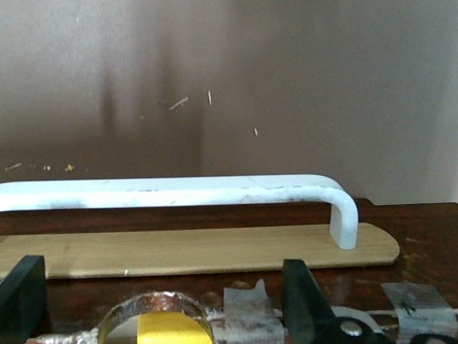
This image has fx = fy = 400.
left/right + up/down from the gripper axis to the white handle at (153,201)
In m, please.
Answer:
0.005 m left; 0.025 m up
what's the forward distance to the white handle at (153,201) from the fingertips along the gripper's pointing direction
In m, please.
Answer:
0.011 m
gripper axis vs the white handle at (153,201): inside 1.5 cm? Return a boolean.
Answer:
false
